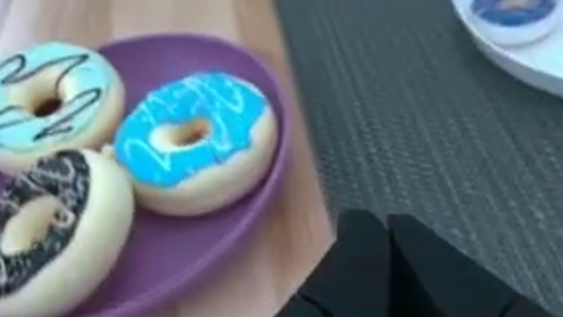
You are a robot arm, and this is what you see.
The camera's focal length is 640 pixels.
Q: how much deeper in the frame is the spot at pixel [456, 26] than the spot at pixel [341, 193]
Use a full sentence.
A: The depth of the spot at pixel [456, 26] exceeds that of the spot at pixel [341, 193] by 6.5 centimetres.
Q: Is the gap between the camera and the spot at pixel [201, 151] smaller than 10 centimetres? Answer yes or no.
A: No.
Q: Would the spot at pixel [153, 119] be more than 44 centimetres from the camera in this shot? Answer yes or no.
A: No.
